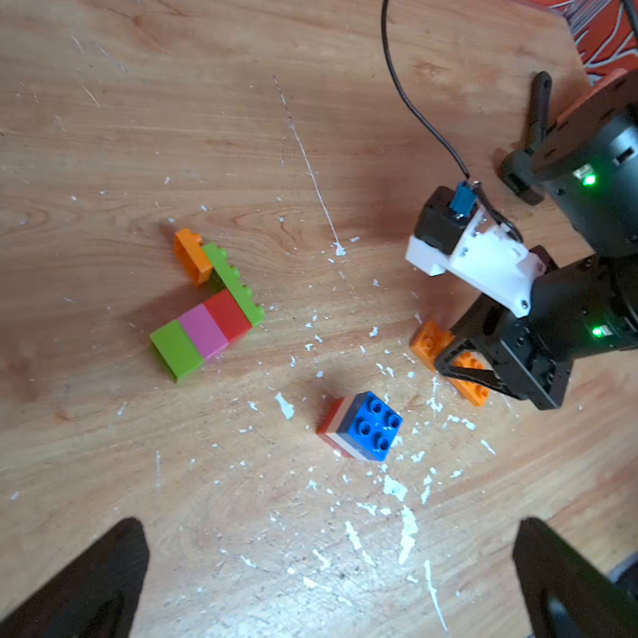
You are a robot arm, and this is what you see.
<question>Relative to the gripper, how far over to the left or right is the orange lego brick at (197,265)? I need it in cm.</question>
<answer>9.0 cm to the left.</answer>
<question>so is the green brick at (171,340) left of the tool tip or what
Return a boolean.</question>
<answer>true</answer>
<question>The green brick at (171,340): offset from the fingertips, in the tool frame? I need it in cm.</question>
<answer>The gripper should go 9.9 cm to the left, 2.8 cm down and 14.6 cm forward.</answer>
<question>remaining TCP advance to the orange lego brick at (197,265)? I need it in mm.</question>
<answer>Looks like 185 mm.</answer>
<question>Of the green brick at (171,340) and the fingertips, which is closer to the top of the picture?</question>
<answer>The green brick at (171,340) is nearer the top of the picture than the fingertips.</answer>
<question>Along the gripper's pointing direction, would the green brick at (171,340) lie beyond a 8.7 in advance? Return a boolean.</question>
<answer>false</answer>
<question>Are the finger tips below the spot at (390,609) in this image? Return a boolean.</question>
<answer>False.</answer>
